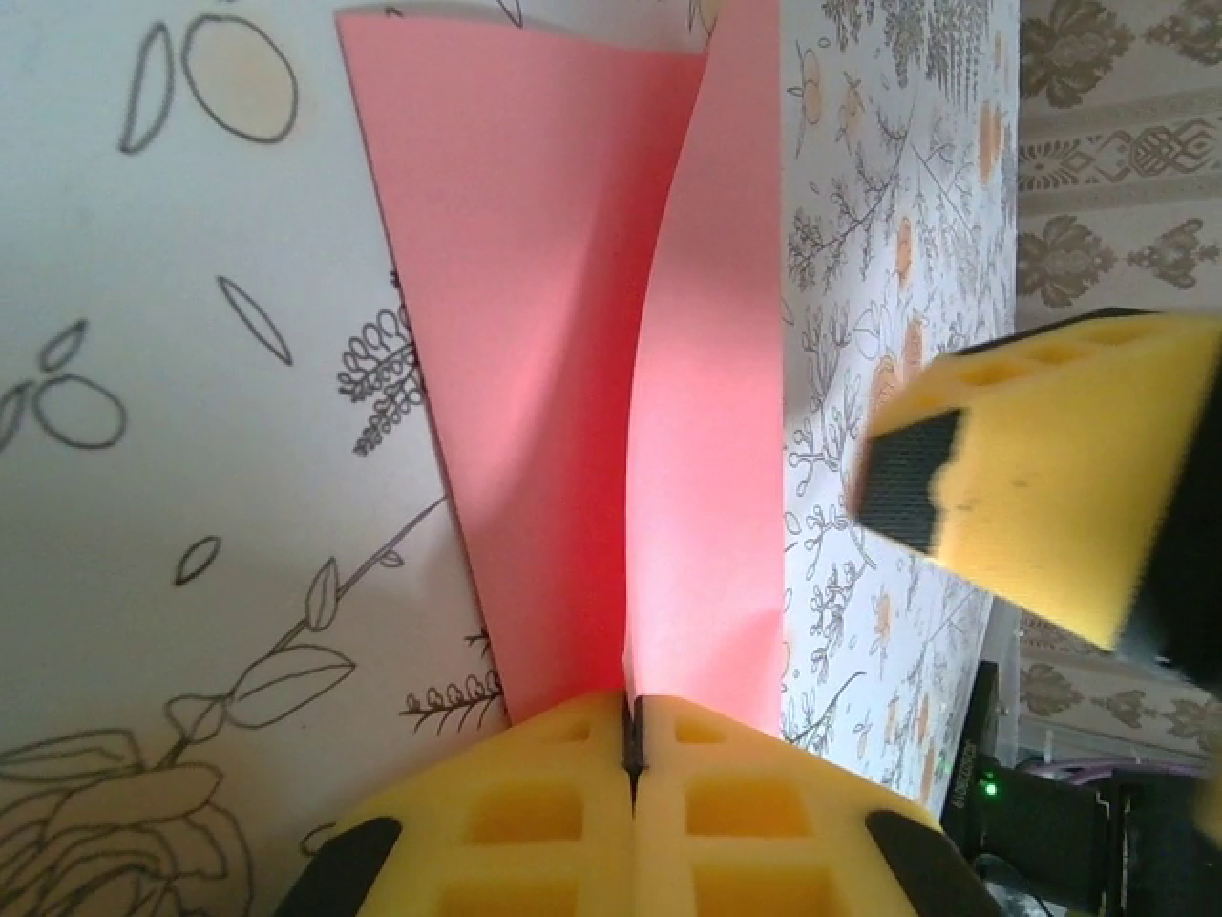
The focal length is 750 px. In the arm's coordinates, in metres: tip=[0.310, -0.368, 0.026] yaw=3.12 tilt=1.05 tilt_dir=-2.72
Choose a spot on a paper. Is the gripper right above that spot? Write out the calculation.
Paper: pixel (524, 151)
Where the gripper would land: (566, 714)
Offset right in the image ≈ -0.010 m
Offset up in the image ≈ 0.070 m
Image right, in the arm's axes = (cos(yaw), sin(yaw)) = (cos(3.12), sin(3.12)) = (-1.000, 0.022)
Image up, in the arm's axes = (-sin(yaw), cos(yaw)) = (-0.022, -1.000)
Move = offset right × image right + offset up × image up = -0.010 × (-1.000, 0.022) + 0.070 × (-0.022, -1.000) = (0.008, -0.070) m
New position = tip + move = (0.310, -0.368) + (0.008, -0.070) = (0.318, -0.438) m
Distance to move = √(0.008² + (-0.070)²) = 0.070 m
Lined up (within 0.02 m)? 0.070 ≥ 0.02, so no
